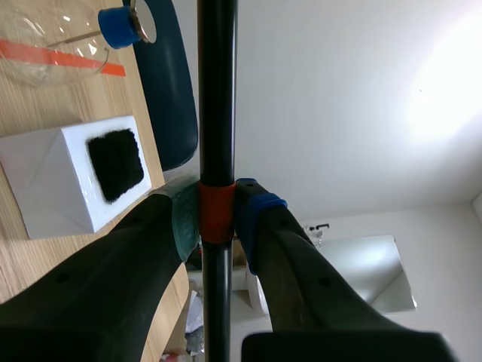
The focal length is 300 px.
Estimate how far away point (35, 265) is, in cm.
31.7
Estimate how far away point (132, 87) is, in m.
0.579
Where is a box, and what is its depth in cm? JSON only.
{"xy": [46, 162], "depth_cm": 28.3}
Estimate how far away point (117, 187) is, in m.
0.340
